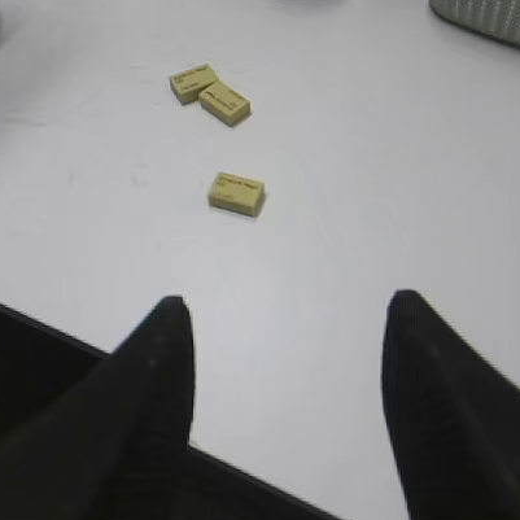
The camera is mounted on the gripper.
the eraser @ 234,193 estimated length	3.2 cm
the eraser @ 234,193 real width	2.1 cm
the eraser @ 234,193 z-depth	38.5 cm
